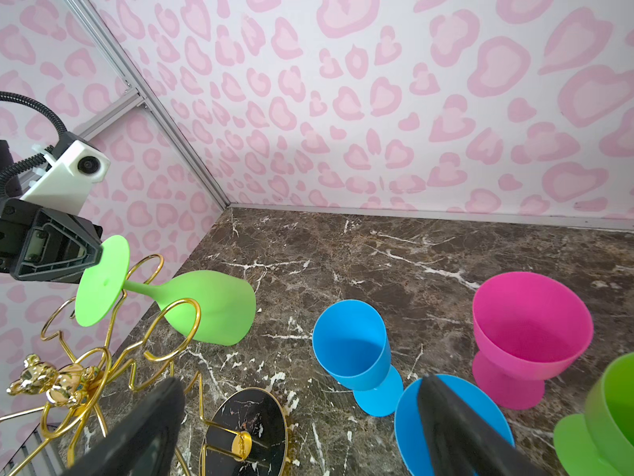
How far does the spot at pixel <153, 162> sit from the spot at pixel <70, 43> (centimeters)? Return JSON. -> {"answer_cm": 29}
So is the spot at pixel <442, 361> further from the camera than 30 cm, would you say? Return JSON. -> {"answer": true}
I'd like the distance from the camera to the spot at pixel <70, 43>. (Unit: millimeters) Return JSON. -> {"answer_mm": 579}
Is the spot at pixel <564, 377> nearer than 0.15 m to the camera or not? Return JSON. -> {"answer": false}
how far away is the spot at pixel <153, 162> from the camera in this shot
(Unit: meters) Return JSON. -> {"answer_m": 0.76}
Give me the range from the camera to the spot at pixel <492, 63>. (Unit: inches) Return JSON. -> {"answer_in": 15}
